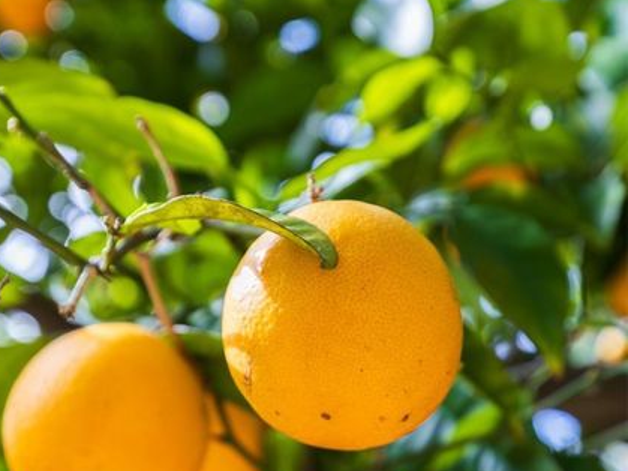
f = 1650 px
**Question:** Of the surface at column 429, row 168 and the orange at pixel column 343, row 329, which sits deeper in the scene?
1) the orange at pixel column 343, row 329
2) the surface at column 429, row 168
**Answer:** 2

**Question:** What is the Euclidean distance between the green leaf at pixel column 237, row 216 and the orange at pixel column 343, row 329?
1) 1.8 cm
2) 3.0 cm
3) 4.9 cm
4) 8.1 cm
**Answer:** 3

**Question:** Distance to the surface at column 571, row 185 exceeds distance to the surface at column 339, row 293 by how much?
1) 72.7 cm
2) 16.1 cm
3) 34.2 cm
**Answer:** 3

**Question:** Which sits closer to the camera, the green leaf at pixel column 237, row 216 or the surface at column 86, row 353, in this frame?
1) the green leaf at pixel column 237, row 216
2) the surface at column 86, row 353
**Answer:** 1

